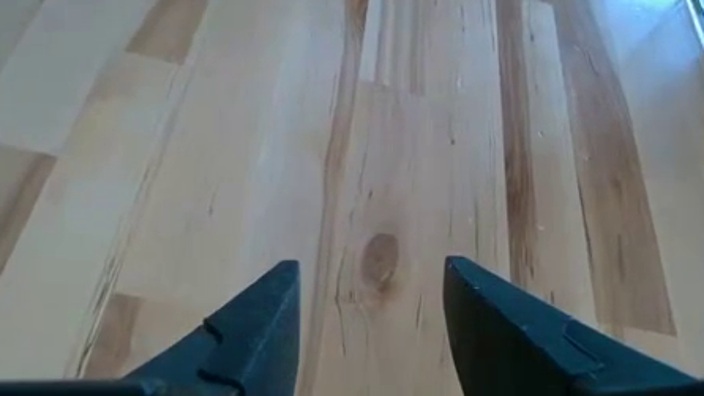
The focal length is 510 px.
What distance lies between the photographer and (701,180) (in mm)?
317

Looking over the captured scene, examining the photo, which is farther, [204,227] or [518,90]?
[518,90]

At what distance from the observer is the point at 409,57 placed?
311mm

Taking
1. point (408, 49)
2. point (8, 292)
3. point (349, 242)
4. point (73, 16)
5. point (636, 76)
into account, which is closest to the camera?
point (8, 292)

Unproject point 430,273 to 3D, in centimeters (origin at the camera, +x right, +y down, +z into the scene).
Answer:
(3.7, 3.6, 24.5)

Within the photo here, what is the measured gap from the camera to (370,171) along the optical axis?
0.867ft

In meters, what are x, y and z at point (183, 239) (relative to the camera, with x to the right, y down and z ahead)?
(-0.075, 0.018, 0.224)

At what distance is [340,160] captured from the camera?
263 mm

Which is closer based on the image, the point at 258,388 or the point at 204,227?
the point at 258,388

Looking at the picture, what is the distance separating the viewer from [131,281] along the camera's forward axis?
8.26 inches

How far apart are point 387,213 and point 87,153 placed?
145mm

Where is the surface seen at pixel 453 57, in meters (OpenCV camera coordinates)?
(0.063, -0.087, 0.320)

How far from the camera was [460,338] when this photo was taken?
0.094 metres

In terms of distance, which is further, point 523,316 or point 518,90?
point 518,90

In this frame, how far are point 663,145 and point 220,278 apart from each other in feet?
0.918

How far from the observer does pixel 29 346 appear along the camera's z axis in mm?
189

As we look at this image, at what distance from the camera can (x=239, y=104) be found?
0.265m

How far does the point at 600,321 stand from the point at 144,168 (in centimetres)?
23.1

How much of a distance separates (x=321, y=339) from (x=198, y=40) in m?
0.175

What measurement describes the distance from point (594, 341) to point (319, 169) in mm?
198

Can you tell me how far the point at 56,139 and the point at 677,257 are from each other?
324 millimetres

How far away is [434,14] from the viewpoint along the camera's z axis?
33.5 centimetres

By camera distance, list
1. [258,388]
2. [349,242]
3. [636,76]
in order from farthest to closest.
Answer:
[636,76] > [349,242] > [258,388]
